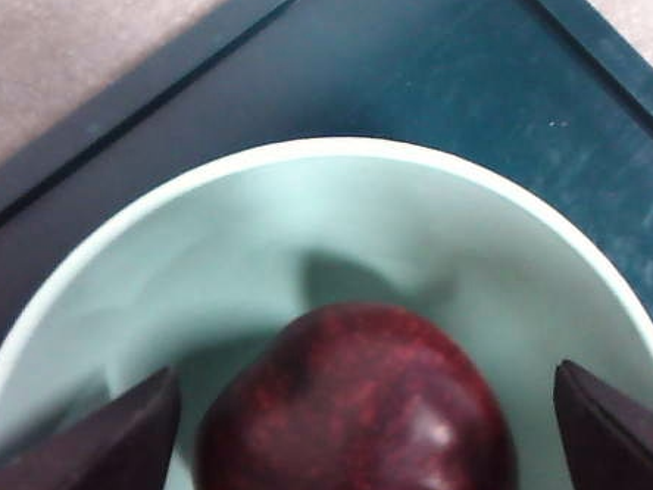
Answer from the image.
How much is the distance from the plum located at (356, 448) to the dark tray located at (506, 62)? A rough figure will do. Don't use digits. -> thirteen centimetres
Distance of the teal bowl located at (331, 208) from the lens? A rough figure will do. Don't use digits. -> fourteen centimetres
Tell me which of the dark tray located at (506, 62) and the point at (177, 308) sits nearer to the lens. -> the point at (177, 308)
